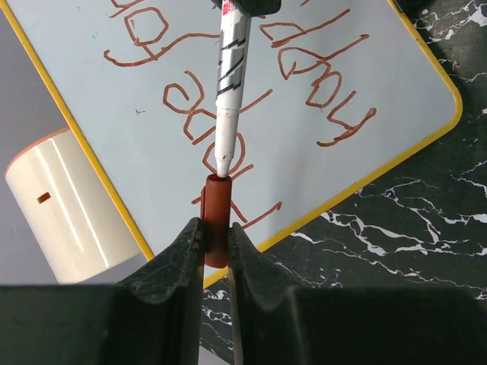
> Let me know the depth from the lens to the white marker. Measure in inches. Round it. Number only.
5
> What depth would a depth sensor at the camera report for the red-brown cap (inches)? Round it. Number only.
5
